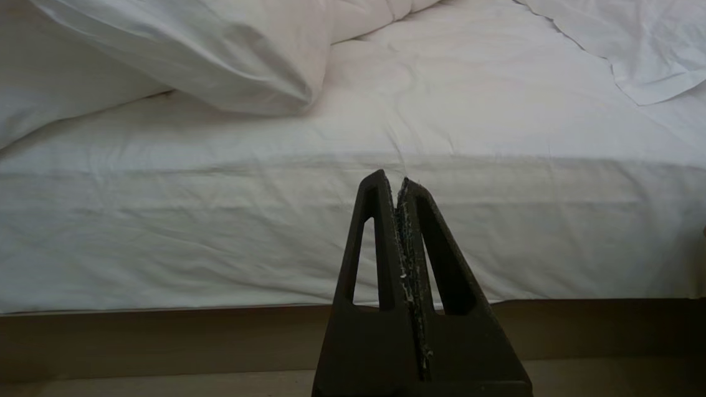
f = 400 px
Depth estimate for the point at (471, 130), please. (Unit: millimetres) -> It's about 478 millimetres away.
Is it the point at (252, 362) or the point at (557, 282) that's farther from the camera? -> The point at (252, 362) is deeper.
What's the z-distance of the point at (140, 360) from the camera, in millimetres? -> 848 millimetres or so.
Distance of the point at (509, 171) from the lens, in millimetres? -> 459 millimetres from the camera.
